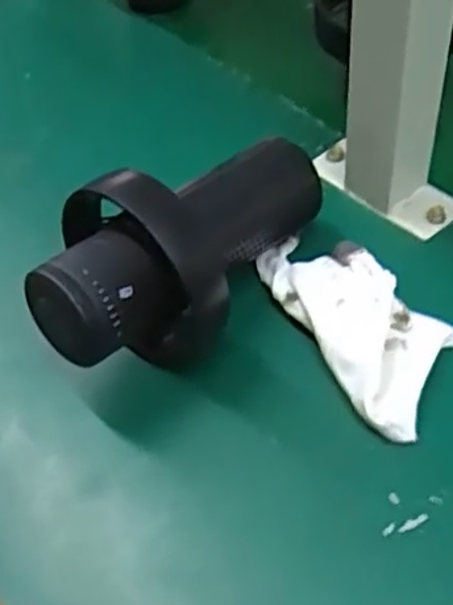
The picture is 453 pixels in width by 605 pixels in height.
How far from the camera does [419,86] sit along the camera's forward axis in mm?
416

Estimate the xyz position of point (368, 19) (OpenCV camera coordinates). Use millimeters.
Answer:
(71, -142, 395)

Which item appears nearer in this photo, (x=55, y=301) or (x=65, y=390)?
(x=55, y=301)

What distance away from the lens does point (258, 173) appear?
0.429 m

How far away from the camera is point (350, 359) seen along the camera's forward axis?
1.257 ft

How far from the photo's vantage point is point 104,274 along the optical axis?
1.165 feet

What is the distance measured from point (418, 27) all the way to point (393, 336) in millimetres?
154

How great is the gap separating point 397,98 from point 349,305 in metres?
0.114

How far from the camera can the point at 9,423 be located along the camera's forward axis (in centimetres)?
41.0

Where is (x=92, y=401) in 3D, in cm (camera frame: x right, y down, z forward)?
(-7.4, 5.5, 41.9)

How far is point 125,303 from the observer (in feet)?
1.181

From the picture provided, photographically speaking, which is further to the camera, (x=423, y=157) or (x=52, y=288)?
(x=423, y=157)

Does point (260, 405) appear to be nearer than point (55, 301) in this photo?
No

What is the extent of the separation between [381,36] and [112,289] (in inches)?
7.39

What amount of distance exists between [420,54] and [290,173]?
9.2cm

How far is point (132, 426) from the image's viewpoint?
406mm

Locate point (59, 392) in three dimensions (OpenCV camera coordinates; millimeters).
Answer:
(-94, 51, 424)

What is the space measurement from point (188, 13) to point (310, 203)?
1.076 ft

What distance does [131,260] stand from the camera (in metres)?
0.363

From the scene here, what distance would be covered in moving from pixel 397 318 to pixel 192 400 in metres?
0.118

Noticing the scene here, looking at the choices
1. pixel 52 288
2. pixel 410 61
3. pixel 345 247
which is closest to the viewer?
pixel 52 288

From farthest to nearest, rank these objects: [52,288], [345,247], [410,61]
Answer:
[345,247] > [410,61] > [52,288]

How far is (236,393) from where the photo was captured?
0.407 m
